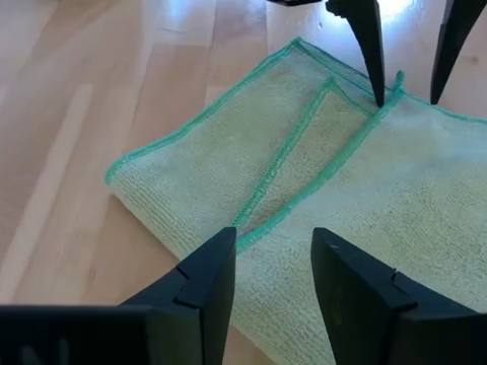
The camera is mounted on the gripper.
The bright green towel near (433, 184) appears at a camera distance of 20.8 centimeters.
To grasp the bright green towel near (433, 184), the jaws have to slide right.
